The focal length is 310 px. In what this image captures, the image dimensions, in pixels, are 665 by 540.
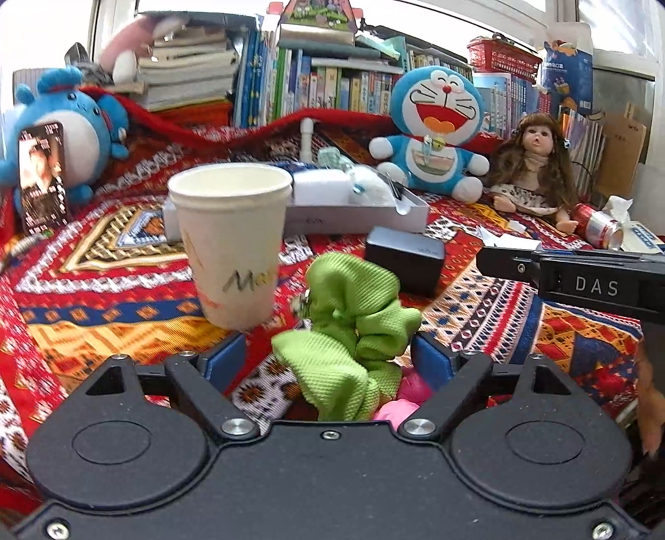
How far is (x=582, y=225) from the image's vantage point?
0.439m

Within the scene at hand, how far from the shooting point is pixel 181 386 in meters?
0.074

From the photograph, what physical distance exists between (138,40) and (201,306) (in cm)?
57.3

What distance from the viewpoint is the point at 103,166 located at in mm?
426

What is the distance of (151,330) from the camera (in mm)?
187

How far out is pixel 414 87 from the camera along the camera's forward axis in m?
0.454

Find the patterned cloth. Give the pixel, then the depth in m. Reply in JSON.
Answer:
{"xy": [104, 291], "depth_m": 0.214}

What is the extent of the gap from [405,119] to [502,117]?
391 millimetres

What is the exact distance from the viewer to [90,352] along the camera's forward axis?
0.155 meters

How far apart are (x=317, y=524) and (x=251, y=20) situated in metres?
0.631

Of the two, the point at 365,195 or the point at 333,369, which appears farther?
the point at 365,195

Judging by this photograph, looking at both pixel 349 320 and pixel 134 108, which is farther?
pixel 134 108

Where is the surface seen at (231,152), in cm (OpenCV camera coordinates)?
(-18.7, -20.8, 54.4)

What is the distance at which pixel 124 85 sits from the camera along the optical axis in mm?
398

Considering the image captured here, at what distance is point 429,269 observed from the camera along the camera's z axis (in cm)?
24.4

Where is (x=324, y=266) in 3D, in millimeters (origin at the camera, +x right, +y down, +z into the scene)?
(-3, 2, 141)

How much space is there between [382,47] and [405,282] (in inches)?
22.58

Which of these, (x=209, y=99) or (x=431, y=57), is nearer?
(x=209, y=99)
